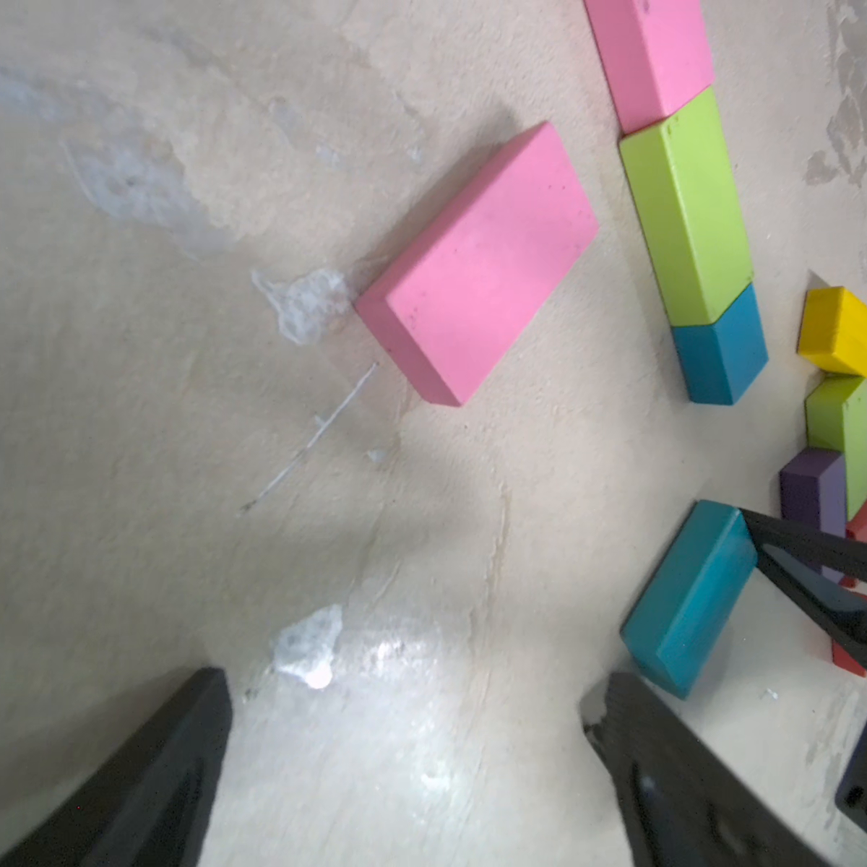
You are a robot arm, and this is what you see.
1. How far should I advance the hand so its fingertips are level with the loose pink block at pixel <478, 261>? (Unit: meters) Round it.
0.04 meters
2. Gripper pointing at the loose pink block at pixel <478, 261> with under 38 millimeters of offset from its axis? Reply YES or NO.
NO
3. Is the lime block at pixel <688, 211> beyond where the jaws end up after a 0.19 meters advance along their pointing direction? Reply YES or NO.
NO
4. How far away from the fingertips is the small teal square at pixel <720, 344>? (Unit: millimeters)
133 millimeters
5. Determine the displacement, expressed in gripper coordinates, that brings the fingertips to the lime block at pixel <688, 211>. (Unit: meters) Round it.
Right 0.08 meters, up 0.08 meters, forward 0.09 meters
